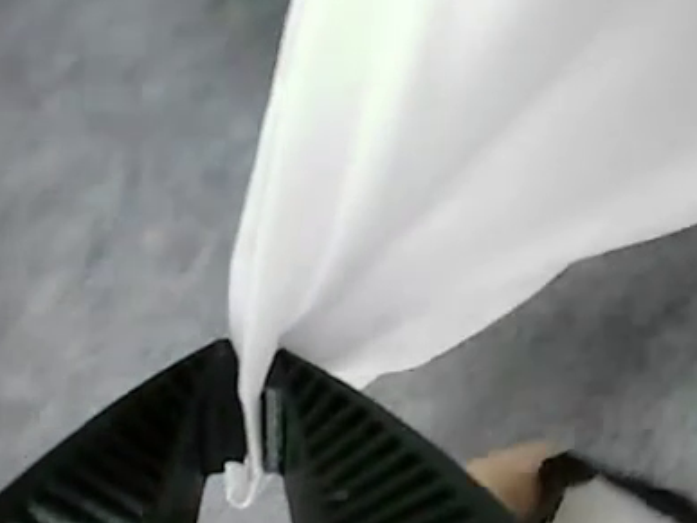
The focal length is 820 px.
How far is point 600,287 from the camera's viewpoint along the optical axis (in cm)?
19.7

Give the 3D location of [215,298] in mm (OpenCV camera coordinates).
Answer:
(-30, 8, 181)

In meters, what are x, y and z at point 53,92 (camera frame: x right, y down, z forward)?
(-0.054, -0.031, 0.146)

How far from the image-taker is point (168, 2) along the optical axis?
5.47 inches

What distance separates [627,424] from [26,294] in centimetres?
15.8

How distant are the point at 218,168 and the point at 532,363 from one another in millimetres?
96

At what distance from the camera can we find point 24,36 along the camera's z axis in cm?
13.9

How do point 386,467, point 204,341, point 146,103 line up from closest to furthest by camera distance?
point 386,467
point 146,103
point 204,341

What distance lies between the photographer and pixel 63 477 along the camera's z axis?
9.2cm

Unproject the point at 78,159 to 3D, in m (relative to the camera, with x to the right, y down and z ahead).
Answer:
(-0.052, -0.020, 0.155)

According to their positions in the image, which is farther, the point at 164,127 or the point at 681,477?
the point at 681,477

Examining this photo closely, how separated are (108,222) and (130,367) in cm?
4.1

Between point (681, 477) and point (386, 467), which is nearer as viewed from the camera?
point (386, 467)

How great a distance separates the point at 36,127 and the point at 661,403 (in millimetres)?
172

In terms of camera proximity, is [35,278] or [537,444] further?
[537,444]

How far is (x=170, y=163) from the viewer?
0.520 feet

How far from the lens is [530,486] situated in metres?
0.240

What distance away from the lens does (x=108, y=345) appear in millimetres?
185

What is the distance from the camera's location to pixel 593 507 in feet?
0.723

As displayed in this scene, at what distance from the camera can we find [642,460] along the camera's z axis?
0.788ft

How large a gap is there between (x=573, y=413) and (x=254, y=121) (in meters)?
0.122

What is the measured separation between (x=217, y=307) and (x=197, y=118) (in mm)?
48

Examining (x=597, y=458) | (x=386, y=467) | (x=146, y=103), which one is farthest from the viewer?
(x=597, y=458)
